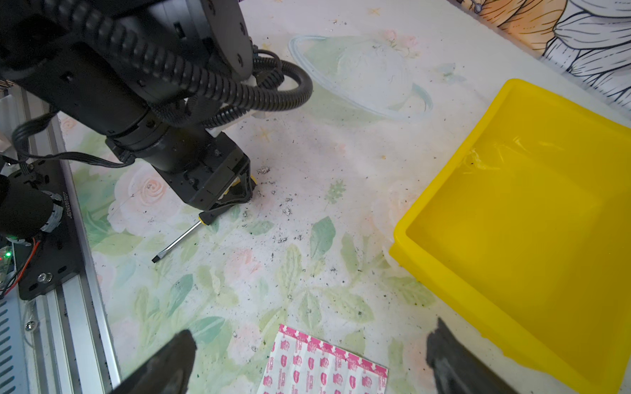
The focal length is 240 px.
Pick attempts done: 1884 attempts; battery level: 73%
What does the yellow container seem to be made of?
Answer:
It seems to be made of plastic.
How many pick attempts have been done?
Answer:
1884 attempts
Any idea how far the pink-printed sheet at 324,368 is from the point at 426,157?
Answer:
Approx. 10.8 in.
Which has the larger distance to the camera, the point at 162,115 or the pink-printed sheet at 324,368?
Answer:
The pink-printed sheet at 324,368.
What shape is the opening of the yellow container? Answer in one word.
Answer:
Rectangular
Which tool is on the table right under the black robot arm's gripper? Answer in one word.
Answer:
Screwdriver
